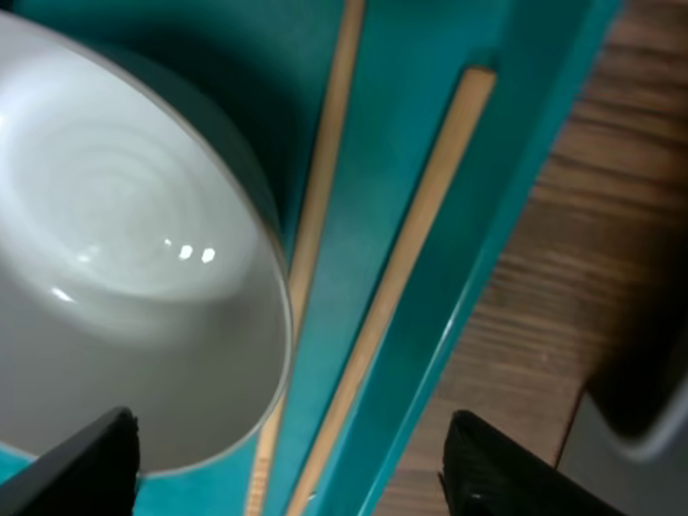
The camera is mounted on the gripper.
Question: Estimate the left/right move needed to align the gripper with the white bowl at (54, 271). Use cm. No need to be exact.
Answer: Around 8 centimeters left.

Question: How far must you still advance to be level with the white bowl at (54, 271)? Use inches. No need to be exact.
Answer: Around 3 inches forward.

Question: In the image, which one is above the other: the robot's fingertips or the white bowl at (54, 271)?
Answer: In the image, the white bowl at (54, 271) is above the robot's fingertips.

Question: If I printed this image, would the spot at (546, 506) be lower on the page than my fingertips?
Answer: Yes.

